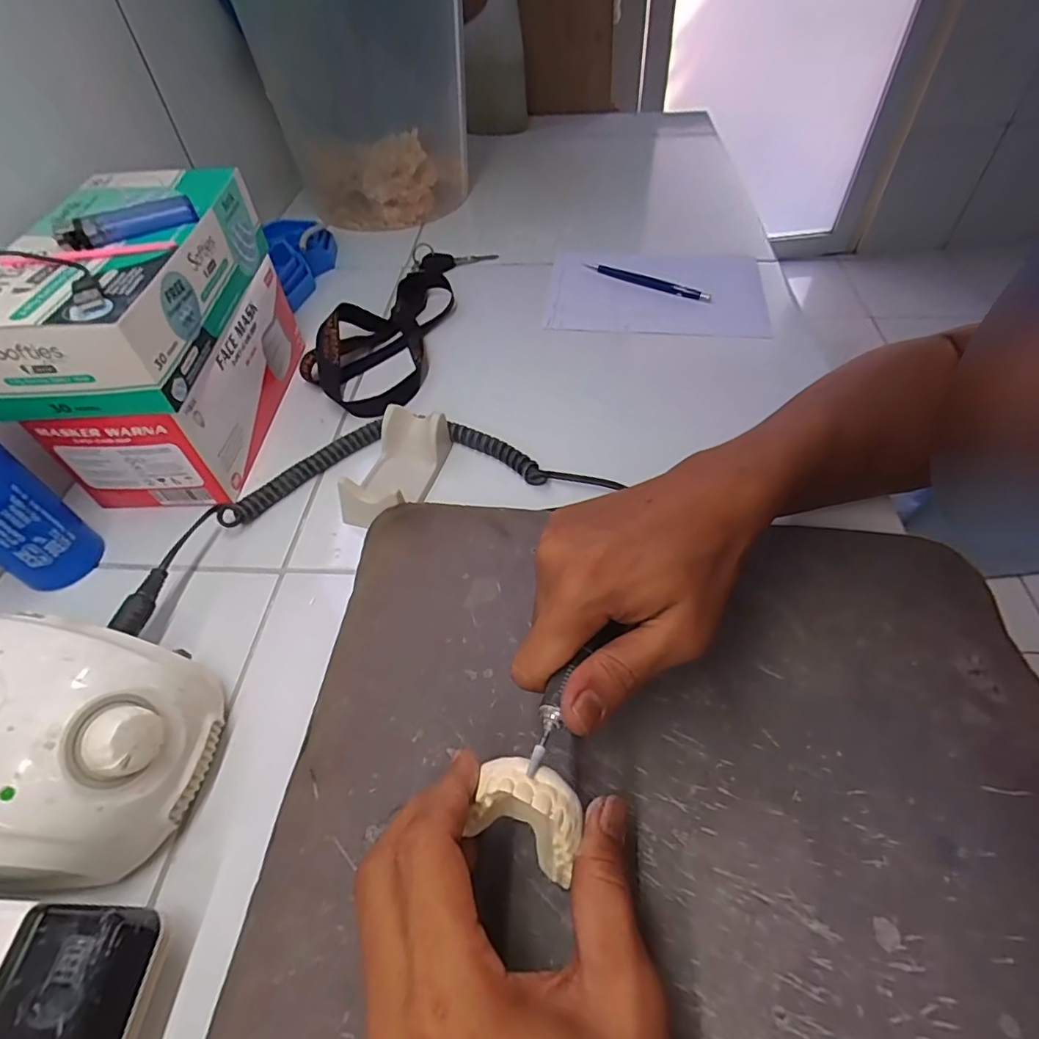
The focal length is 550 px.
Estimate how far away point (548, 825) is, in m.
0.22
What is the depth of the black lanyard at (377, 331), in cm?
50.6
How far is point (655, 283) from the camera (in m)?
0.55
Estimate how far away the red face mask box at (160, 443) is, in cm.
42.5
